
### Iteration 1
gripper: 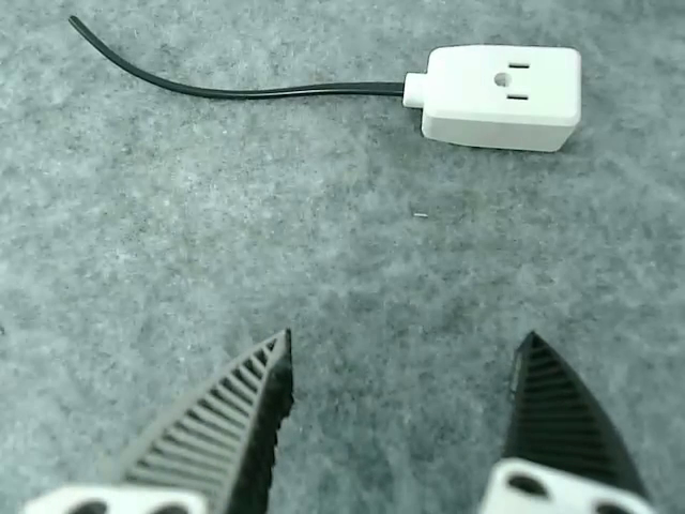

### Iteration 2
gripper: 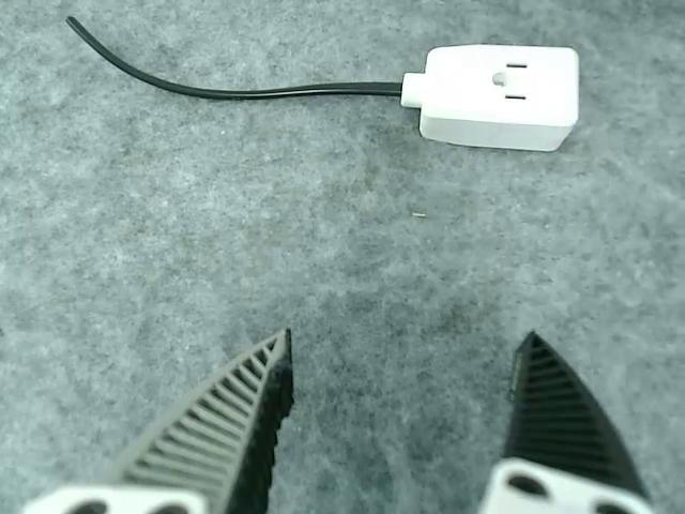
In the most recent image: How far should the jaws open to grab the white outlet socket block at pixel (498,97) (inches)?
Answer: 1.3
